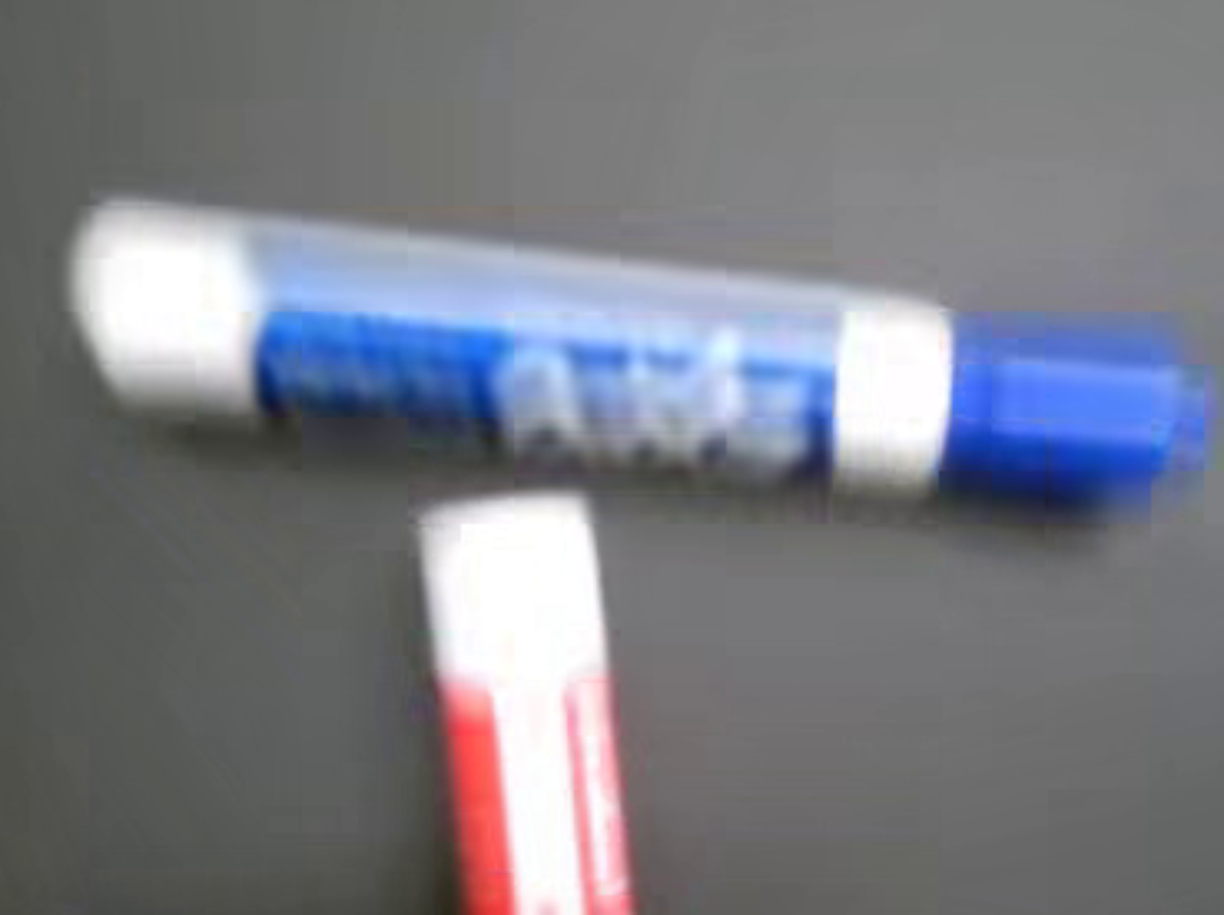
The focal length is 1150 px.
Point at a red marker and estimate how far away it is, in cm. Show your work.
Pixel: (509, 561)
Opposite edges: (461, 875), (626, 856)
Apparent size = √((626 - 461)² + (875 - 856)²) = 166 px
Real size ≈ 1.7 cm
Distance from the camera = focal length · real size / apparent size = 1150 · 1.7 / 166 = 11.8 cm
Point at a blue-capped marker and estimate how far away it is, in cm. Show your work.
Pixel: (213, 313)
Opposite edges: (74, 298), (1201, 430)
Apparent size = √((1201 - 74)² + (430 - 298)²) = 1135 px
Real size ≈ 12.9 cm
Distance from the camera = focal length · real size / apparent size = 1150 · 12.9 / 1135 = 13.1 cm
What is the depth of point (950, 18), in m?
0.154
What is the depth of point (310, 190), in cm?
15.4
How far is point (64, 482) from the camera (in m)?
0.151
